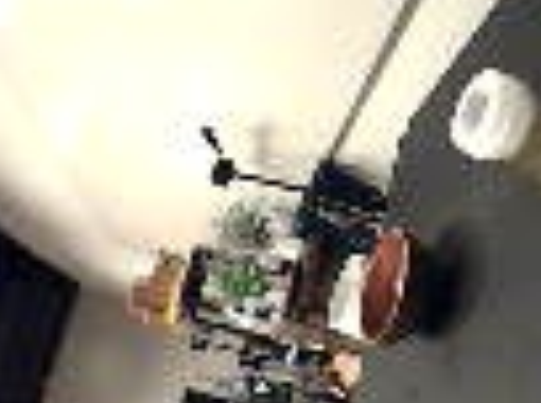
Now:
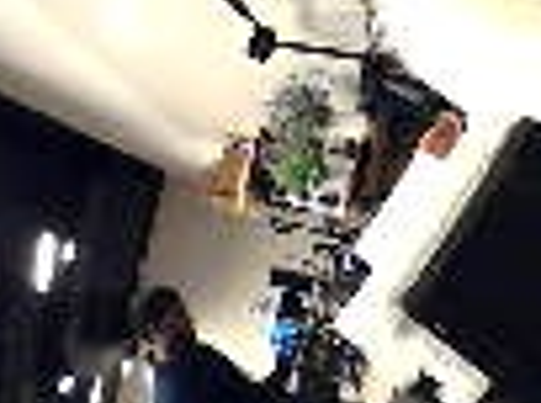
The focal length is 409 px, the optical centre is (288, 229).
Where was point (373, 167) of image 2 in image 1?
[306, 283]
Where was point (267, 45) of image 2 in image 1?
[226, 173]
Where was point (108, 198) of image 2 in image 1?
[21, 307]
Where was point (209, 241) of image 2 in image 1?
[120, 363]
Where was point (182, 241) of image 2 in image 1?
[91, 362]
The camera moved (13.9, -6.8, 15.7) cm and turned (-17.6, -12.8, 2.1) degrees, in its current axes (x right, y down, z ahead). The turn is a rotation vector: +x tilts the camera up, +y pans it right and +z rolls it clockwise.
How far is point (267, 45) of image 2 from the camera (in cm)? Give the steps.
Same point in image 1: (226, 173)
Lens distortion: too large to triangulate
Estimated depth ~ 111.3 cm
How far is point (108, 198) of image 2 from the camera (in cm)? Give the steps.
Same point in image 1: (21, 307)
Lens distortion: too large to triangulate
Estimated depth ~ 541.9 cm
